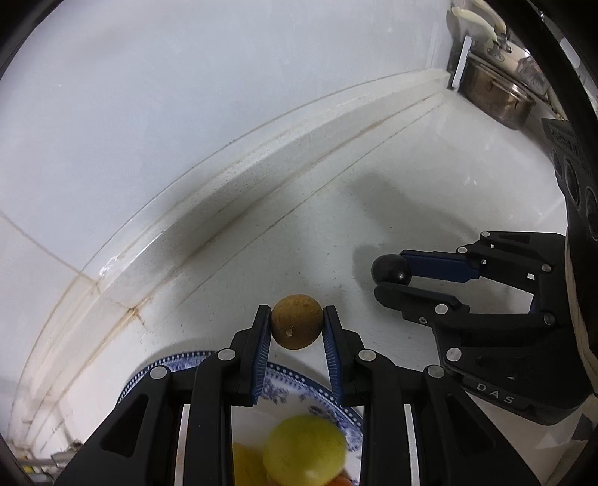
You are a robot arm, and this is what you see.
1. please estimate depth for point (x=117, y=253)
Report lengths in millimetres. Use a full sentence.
The range from the camera to point (x=117, y=253) is 135 mm.
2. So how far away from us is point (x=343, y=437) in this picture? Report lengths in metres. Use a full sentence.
Looking through the camera, point (x=343, y=437) is about 0.096 m away.
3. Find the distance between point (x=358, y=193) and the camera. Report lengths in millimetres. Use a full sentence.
In this image, the depth of point (x=358, y=193) is roughly 207 mm.
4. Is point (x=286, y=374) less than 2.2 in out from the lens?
nope
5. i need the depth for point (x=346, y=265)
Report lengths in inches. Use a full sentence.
The z-distance from the camera to point (x=346, y=265) is 6.9 in.
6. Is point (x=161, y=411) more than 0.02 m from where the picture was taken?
yep
